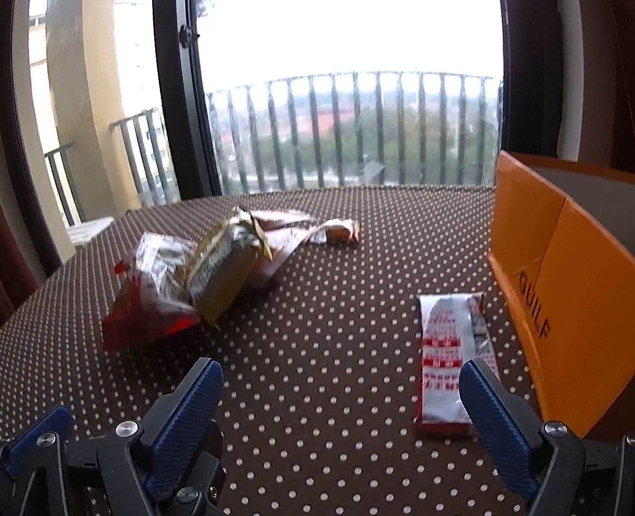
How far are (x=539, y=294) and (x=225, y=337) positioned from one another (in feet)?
0.78

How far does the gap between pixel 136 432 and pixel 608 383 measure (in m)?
0.17

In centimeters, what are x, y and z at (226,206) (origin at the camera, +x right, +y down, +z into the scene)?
(-16.2, -9.1, 55.2)

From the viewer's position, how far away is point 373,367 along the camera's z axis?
0.678 ft

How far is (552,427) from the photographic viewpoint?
59 millimetres

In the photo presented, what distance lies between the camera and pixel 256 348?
9.33 inches

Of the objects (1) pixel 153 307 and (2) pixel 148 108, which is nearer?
(1) pixel 153 307

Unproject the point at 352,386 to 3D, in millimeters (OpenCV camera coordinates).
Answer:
(22, 82, 195)

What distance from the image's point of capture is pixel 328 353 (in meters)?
0.23

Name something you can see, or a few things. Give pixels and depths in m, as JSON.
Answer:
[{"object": "red-and-white packet", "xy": [446, 360], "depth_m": 0.190}]

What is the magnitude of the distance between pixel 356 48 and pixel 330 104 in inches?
5.58

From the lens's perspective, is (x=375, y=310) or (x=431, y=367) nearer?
(x=431, y=367)

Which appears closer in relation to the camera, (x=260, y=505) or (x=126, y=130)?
(x=260, y=505)

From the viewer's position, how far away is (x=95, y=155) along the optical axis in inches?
75.99

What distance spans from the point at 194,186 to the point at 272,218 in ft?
1.37

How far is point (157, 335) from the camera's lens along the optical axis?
0.770ft

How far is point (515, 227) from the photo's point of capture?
0.22 meters

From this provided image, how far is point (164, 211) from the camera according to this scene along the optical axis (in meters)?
0.60
